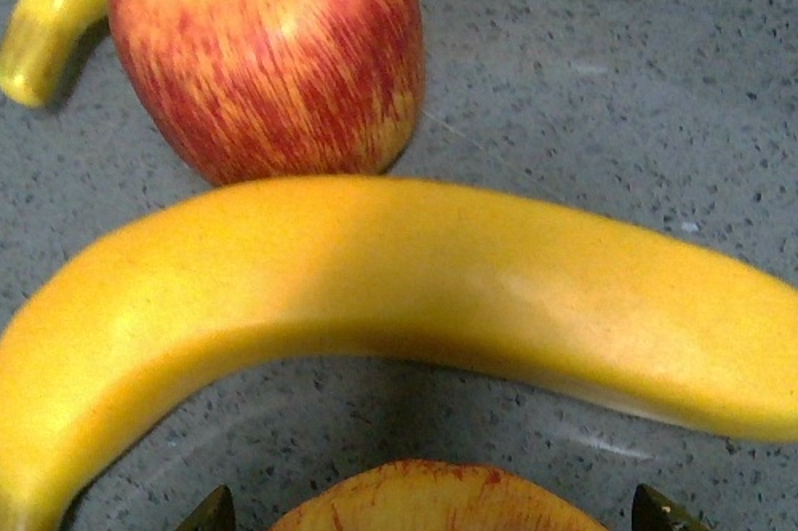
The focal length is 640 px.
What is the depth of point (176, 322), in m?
0.130
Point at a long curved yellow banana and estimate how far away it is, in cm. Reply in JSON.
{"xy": [590, 306], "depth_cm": 11.8}
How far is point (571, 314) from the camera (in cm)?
11.9
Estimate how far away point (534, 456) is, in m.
0.147
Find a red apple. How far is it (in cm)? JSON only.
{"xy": [266, 72], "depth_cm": 12.0}
